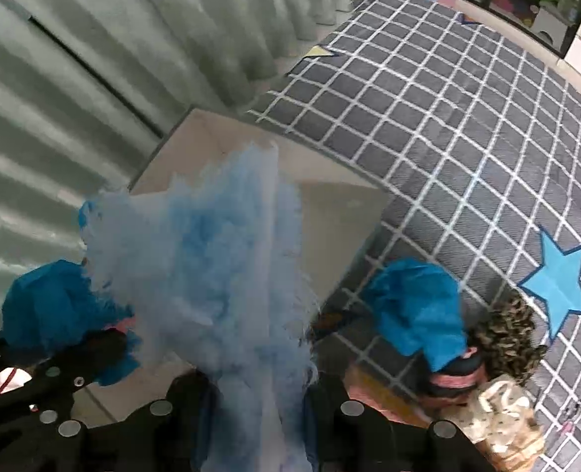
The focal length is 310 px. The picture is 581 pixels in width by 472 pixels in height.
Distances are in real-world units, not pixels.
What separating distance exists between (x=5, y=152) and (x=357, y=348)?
2.574 feet

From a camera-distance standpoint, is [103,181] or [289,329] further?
[103,181]

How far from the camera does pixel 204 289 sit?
0.270 ft

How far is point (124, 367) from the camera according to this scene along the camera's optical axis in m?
0.132

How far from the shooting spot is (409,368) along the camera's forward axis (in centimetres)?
25.8

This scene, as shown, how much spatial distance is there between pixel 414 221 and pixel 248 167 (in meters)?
0.248

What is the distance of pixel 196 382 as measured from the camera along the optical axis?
80mm

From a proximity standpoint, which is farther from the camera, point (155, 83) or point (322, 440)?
point (155, 83)

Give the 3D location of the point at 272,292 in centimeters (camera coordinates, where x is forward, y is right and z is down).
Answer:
(8.4, -0.5, 1.5)

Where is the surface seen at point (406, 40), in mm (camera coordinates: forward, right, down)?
(362, 176, -290)

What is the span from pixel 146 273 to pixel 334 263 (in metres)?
0.138

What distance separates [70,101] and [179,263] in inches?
29.55

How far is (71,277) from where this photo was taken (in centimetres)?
11.6

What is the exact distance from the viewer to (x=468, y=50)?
34.1 cm

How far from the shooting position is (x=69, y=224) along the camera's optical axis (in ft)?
2.404

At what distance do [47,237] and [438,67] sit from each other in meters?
0.984

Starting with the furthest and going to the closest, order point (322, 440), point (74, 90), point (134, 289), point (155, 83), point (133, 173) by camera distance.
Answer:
point (133, 173), point (155, 83), point (74, 90), point (134, 289), point (322, 440)

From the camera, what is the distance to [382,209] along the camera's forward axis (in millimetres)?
210

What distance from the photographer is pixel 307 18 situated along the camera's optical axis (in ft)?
3.236

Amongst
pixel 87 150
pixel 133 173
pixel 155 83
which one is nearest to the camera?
pixel 87 150

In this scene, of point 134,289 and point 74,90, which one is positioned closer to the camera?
point 134,289

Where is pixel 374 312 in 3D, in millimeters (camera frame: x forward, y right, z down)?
(254, 74, 65)

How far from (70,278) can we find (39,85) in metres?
0.655
